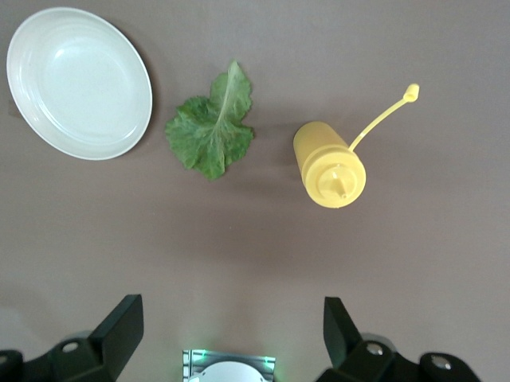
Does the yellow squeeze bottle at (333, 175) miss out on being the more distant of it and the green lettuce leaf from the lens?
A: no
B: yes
B: yes
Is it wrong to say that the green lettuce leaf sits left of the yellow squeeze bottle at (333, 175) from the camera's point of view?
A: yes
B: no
B: no
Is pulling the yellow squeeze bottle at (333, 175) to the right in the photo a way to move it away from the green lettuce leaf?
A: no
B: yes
B: yes
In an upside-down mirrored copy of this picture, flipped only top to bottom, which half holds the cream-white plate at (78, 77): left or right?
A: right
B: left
B: left
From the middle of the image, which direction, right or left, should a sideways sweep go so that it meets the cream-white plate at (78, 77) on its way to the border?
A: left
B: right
A: left
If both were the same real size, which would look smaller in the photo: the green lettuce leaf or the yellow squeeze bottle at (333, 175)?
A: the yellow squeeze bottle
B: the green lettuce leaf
B: the green lettuce leaf
